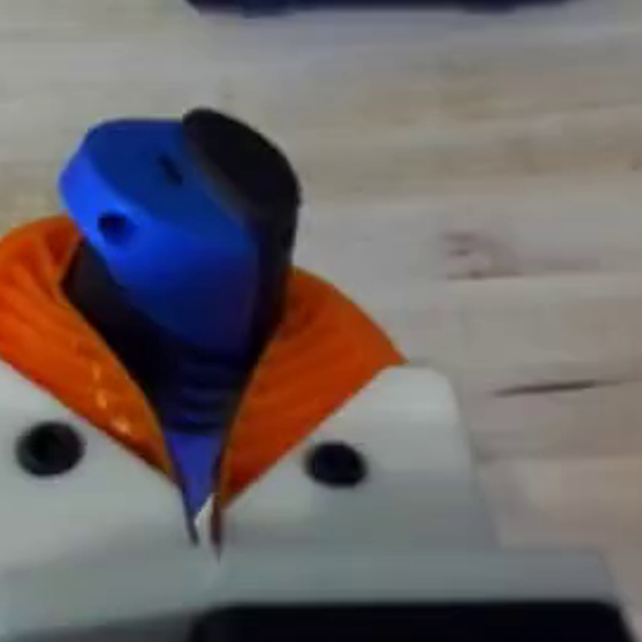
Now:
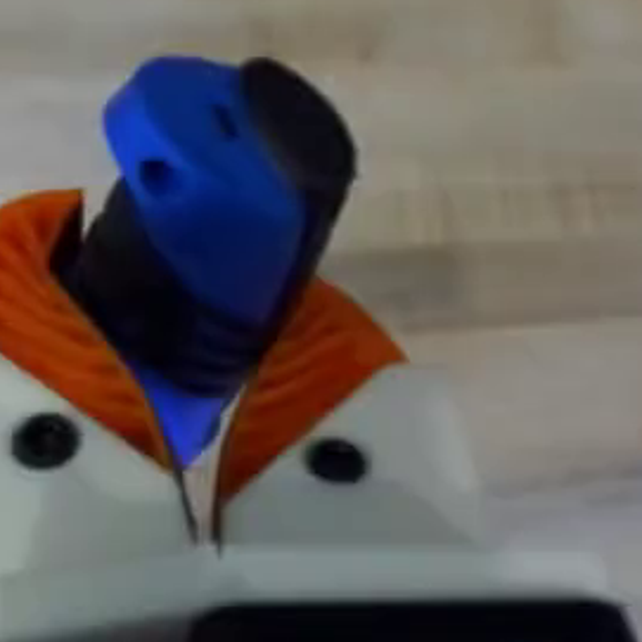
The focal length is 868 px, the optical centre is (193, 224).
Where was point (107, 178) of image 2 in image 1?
[371, 292]
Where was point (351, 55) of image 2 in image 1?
[620, 167]
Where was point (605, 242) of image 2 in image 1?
out of view
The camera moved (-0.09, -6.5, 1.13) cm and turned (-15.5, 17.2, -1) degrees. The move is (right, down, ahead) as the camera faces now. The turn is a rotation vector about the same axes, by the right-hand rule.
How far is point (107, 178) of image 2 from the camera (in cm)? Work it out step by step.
Match in image 1: (371, 292)
Lens distortion: small
Corrected for the turn = (371, 292) rotated by (15.5, -17.2, 1) degrees = (108, 55)
Parallax in y = 55 - 178 = -123 px
Pixels from centre = 55 - 224 = -169 px
Depth = (focal length * move down - pixels from centre * move ahead) / parallax = (868 * (-6.5) - (-169) * 1.13) / (-123) = (-5642 - (-190.97)) / (-123) = -5451.03 / (-123) = 44.3 cm
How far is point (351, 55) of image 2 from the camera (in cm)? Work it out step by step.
Match in image 1: (620, 167)
Lens distortion: small
Corrected for the turn = (620, 167) rotated by (15.5, -17.2, 1) degrees = (346, -58)
Parallax in y = -58 - 55 = -113 px
Pixels from centre = -58 - 224 = -282 px
Depth = (focal length * move down - pixels from centre * move ahead) / parallax = (868 * (-6.5) - (-282) * 1.13) / (-113) = (-5642 - (-318.66)) / (-113) = -5323.34 / (-113) = 47.1 cm
